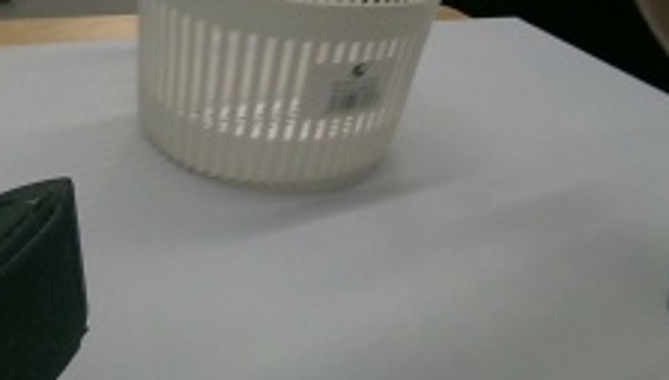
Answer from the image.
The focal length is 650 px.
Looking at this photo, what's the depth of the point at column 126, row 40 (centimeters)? 44.6 cm.
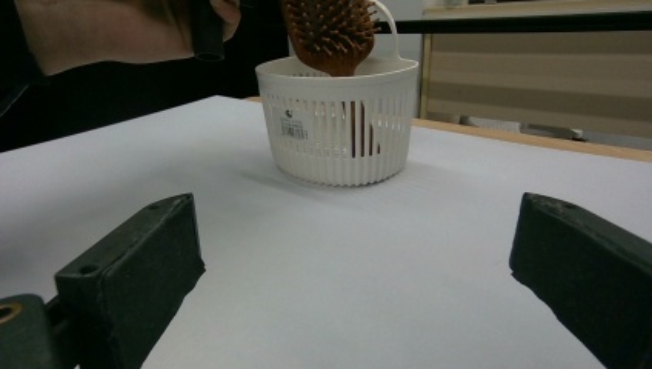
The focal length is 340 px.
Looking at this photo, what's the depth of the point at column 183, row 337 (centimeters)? 17.6 cm.
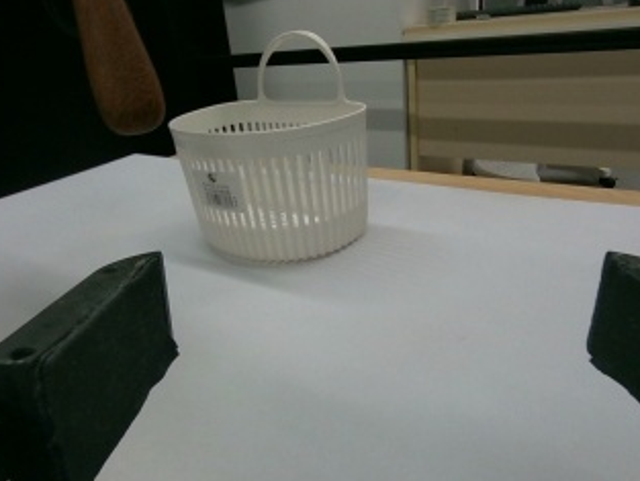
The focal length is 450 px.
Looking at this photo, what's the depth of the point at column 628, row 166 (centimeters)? 123.7 cm.
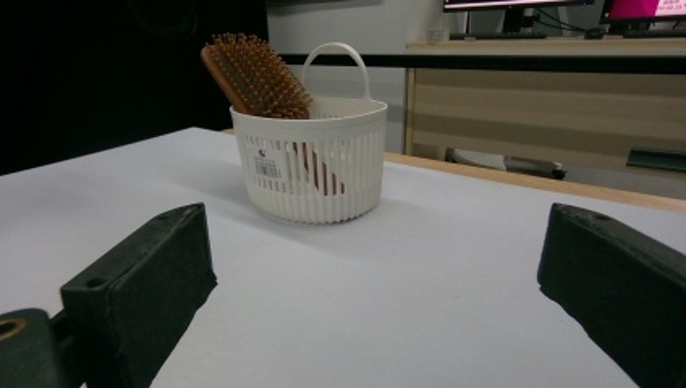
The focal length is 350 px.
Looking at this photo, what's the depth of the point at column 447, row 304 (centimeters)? 23.2 cm.
